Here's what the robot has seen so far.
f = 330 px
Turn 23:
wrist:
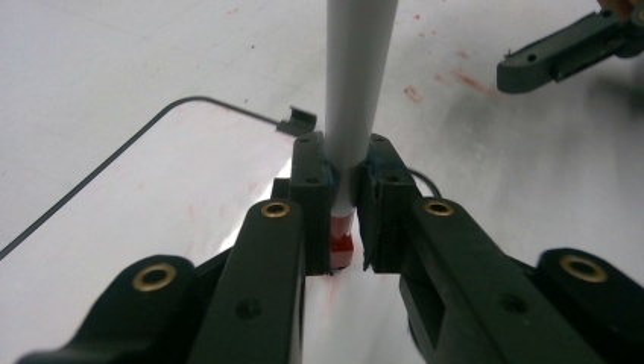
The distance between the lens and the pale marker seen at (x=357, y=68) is 72 millimeters.
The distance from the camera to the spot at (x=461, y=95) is 216 millimeters.
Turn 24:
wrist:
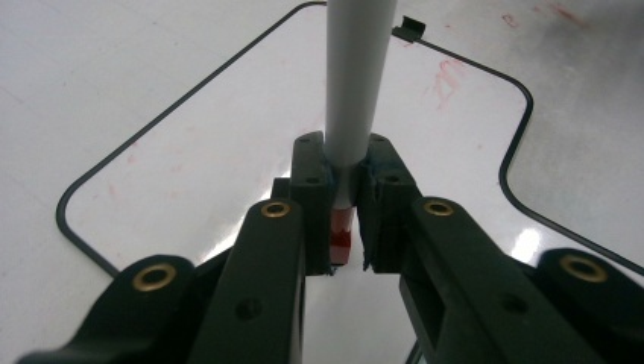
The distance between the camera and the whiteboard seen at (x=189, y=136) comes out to 166 millimeters.
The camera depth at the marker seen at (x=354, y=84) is 75 millimeters.
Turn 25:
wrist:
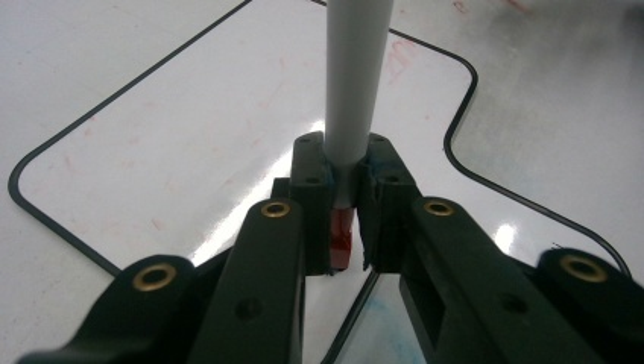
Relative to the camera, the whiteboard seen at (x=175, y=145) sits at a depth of 160 millimeters.
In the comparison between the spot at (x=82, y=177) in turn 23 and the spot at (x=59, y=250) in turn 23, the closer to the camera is the spot at (x=59, y=250) in turn 23.
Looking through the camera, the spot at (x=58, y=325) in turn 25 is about 118 millimeters away.
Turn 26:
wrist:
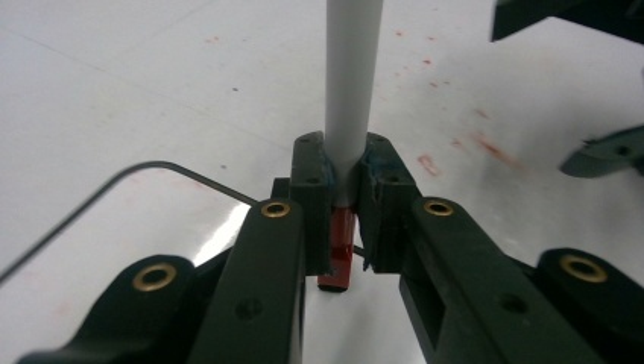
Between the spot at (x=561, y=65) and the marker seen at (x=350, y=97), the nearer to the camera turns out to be the marker seen at (x=350, y=97).
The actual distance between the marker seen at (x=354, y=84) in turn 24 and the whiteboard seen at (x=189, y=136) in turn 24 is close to 118 millimeters.
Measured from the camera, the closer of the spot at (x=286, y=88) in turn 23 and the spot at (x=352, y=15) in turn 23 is the spot at (x=352, y=15) in turn 23.
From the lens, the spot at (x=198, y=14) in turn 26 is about 243 millimeters away.
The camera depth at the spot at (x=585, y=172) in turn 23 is 180 millimeters.
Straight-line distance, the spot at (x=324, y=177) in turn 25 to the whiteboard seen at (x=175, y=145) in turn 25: 106 millimeters.
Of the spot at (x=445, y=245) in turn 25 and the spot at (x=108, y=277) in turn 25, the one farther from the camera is the spot at (x=108, y=277) in turn 25.
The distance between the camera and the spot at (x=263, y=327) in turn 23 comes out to 47 millimeters.
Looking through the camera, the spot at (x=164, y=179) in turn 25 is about 149 millimeters away.
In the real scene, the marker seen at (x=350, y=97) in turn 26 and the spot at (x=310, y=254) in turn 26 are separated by 39 millimeters, point to point.
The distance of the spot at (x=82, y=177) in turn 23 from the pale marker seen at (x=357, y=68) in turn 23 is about 158 millimeters.
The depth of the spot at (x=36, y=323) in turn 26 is 107 millimeters.
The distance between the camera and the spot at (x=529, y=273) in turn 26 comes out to 63 millimeters.
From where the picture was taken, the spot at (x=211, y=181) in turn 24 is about 153 millimeters away.
